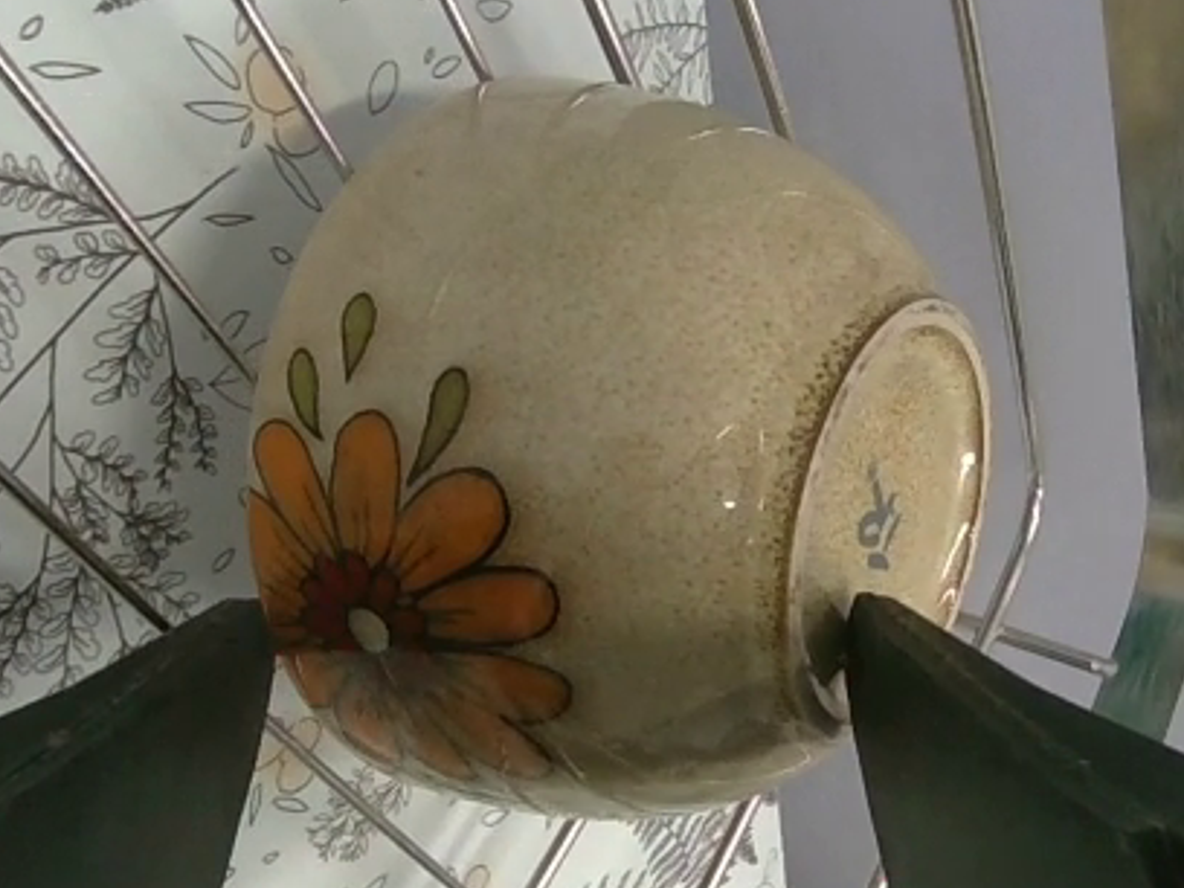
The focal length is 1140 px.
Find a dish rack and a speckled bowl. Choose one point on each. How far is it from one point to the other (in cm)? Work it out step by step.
Dish rack: at (1147, 668), depth ≈ 21.8 cm
Speckled bowl: at (616, 399), depth ≈ 11.8 cm
Gap in the image plane ≈ 11.6 cm
Depth gap = 21.8 - 11.8 = 10.0 cm
Distance = √(gap in the image plane² + depth gap²) = √(11.6² + 10.0²) = 15.3 cm
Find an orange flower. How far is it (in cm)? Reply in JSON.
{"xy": [393, 616], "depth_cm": 13.0}
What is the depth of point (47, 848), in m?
0.09
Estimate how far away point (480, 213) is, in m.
0.13
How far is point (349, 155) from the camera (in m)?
0.18
